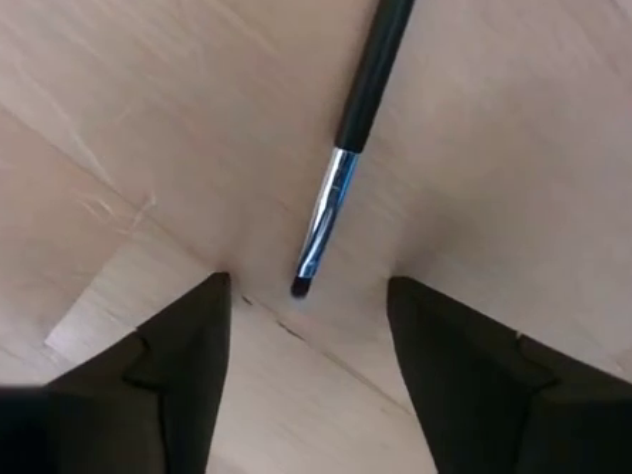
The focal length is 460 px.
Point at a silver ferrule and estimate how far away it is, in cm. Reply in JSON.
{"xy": [342, 162], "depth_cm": 9.6}
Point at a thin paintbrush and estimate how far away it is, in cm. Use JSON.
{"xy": [387, 26], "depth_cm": 8.5}
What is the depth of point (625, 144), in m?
0.095
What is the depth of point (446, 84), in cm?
9.1
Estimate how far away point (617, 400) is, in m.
0.050
